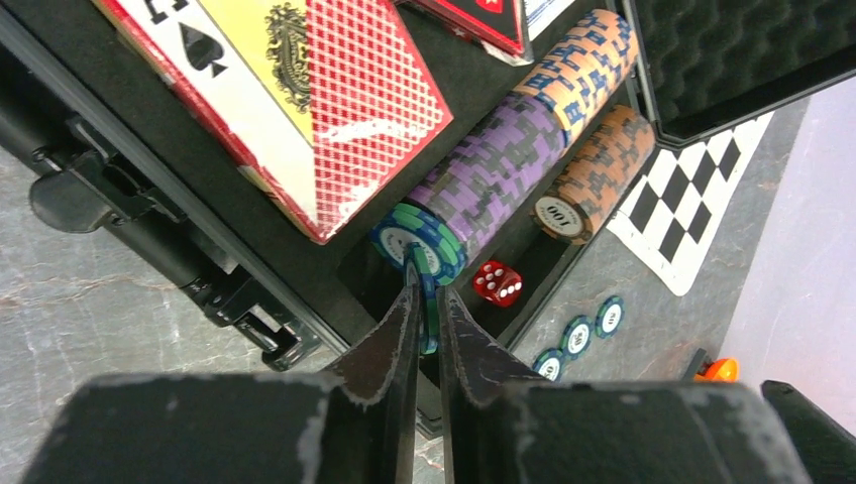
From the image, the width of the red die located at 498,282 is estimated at 2.3 cm.
